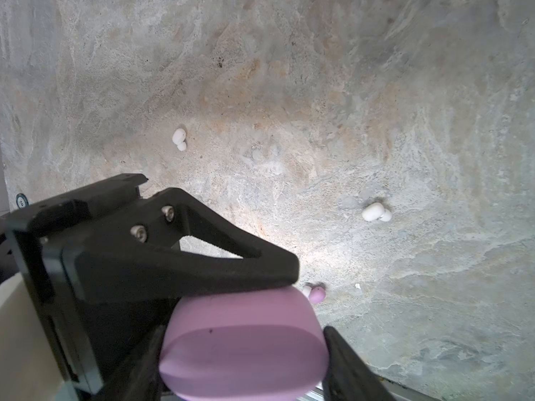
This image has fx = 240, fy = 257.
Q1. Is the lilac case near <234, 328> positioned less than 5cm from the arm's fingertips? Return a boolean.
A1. true

